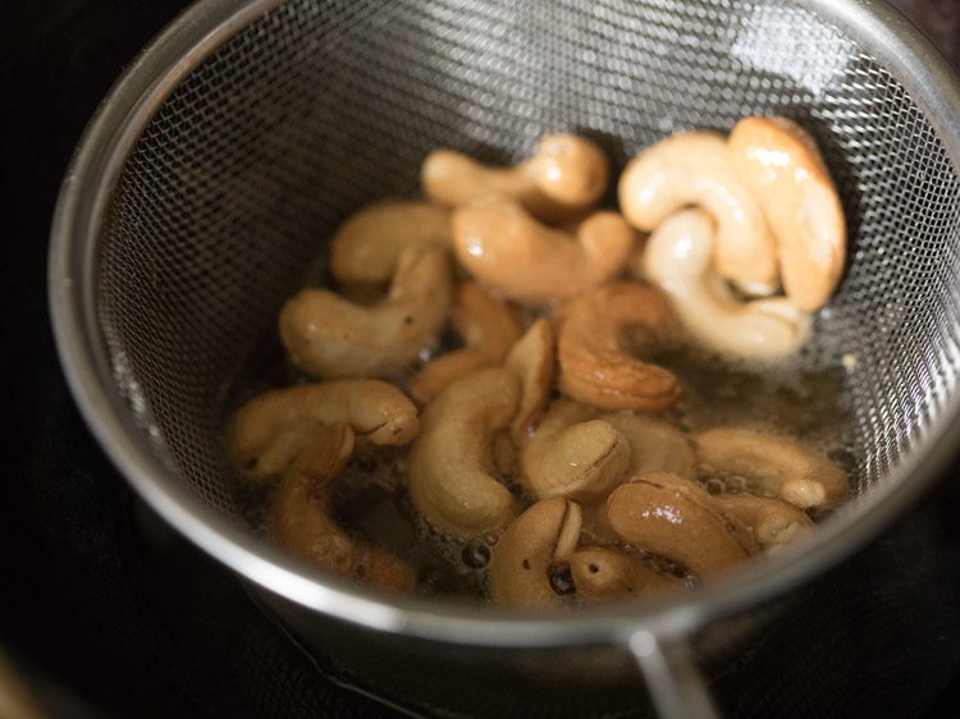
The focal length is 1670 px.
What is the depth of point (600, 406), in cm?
22.2
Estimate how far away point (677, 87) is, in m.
0.24
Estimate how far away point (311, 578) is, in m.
0.17
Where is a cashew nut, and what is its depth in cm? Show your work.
Location: (794, 205)
Endpoints: (760, 118), (827, 300)
Size in pixels = √((827 − 760)² + (300 − 118)²) = 194 px
Physical size ≈ 2.6 cm
Depth = focal length × physical size / size in pixels = 1670 × 2.6 / 194 = 22.4 cm
